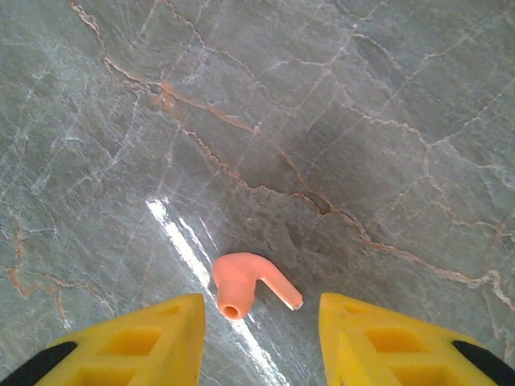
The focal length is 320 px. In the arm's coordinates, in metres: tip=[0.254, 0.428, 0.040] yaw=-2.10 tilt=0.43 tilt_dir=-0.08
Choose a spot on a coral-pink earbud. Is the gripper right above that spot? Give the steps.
Coral-pink earbud: at (236, 271)
Where the gripper would land: (271, 288)
Error right in the image ≈ -0.011 m
Error up in the image ≈ 0.007 m
Image right, in the arm's axes = (cos(yaw), sin(yaw)) = (cos(-2.10), sin(-2.10)) = (-0.505, -0.863)
Image up, in the arm's axes = (-sin(yaw), cos(yaw)) = (0.863, -0.505)
Move = error right · image right + error up · image up = -0.011 · (-0.505, -0.863) + 0.007 · (0.863, -0.505) = (0.012, 0.006) m
New position = tip + move = (0.254, 0.428) + (0.012, 0.006) = (0.266, 0.434) m
Length of the move = √(0.012² + 0.006²) = 0.013 m
Lined up (within 0.02 m)? 0.013 < 0.02, so yes
